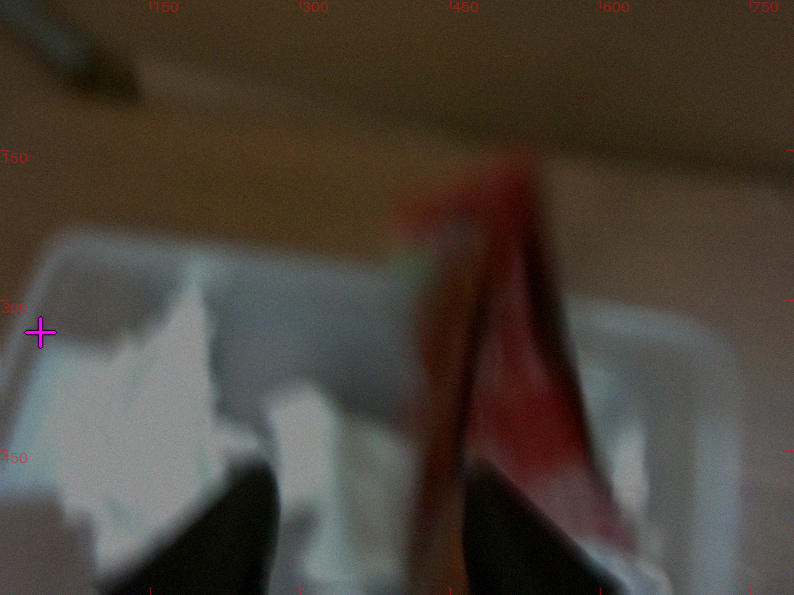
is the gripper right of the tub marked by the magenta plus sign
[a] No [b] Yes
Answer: b
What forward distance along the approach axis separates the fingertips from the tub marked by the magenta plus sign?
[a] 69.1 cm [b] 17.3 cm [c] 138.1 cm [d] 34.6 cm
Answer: b
